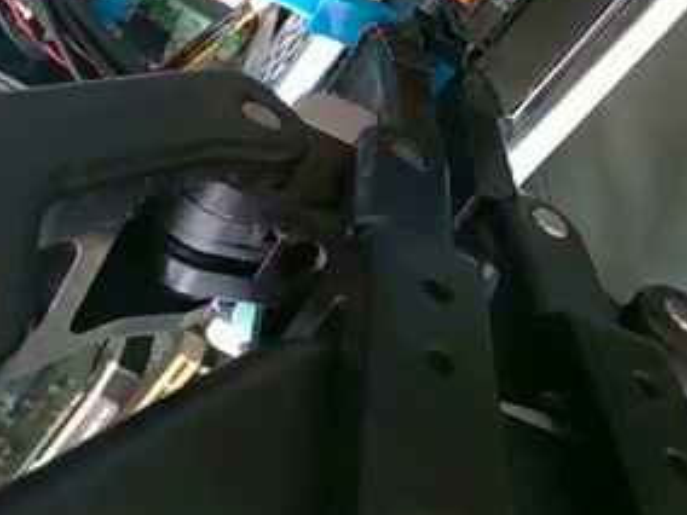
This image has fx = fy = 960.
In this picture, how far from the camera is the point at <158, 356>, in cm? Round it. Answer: 39 centimetres
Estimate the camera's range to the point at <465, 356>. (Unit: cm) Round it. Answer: 9 centimetres
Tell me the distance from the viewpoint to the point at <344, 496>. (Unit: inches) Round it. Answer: 3 inches
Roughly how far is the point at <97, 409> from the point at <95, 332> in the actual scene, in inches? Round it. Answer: 9 inches
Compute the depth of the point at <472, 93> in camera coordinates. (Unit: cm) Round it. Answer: 15 centimetres
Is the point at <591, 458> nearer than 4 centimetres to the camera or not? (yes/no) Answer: No
